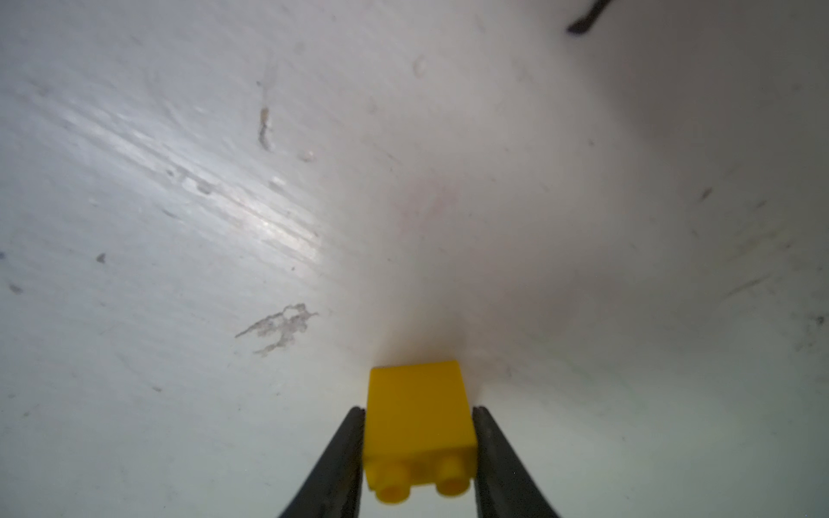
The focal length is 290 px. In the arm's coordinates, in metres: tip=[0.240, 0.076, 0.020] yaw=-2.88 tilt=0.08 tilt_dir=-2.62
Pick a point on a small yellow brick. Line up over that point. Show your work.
Small yellow brick: at (414, 391)
Going straight down, the gripper lands at: (416, 421)
Offset right in the picture ~ -0.001 m
Offset up in the picture ~ 0.009 m
Picture right, in the arm's axes = (cos(yaw), sin(yaw)) = (cos(-2.88), sin(-2.88)) = (-0.966, -0.259)
Picture up, in the arm's axes = (-sin(yaw), cos(yaw)) = (0.259, -0.966)
Move = offset right * picture right + offset up * picture up = -0.001 * (-0.966, -0.259) + 0.009 * (0.259, -0.966) = (0.003, -0.008) m
New position = tip + move = (0.240, 0.076) + (0.003, -0.008) = (0.243, 0.068) m
Distance to move = sqrt(0.003**2 + (-0.008)**2) = 0.009 m
Lined up already (within 0.02 m)? 0.009 < 0.02, so yes
